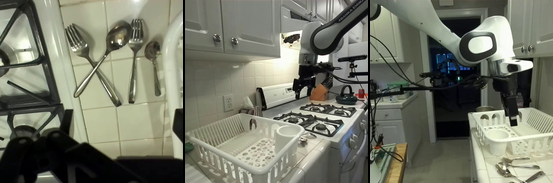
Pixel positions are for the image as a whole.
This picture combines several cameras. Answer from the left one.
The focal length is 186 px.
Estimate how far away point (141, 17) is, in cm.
34.0
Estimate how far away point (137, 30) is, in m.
0.35
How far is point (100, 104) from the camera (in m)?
0.44
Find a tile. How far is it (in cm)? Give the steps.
Location: (101, 124)
Endpoints: (85, 127), (117, 123)
Size in pixels = sqrt((117 - 85)**2 + (127 - 123)**2) = 32 px
Real size ~ 8.0 cm
Distance = focal length * real size / size in pixels = 186 * 8.0 / 32 = 46.5 cm
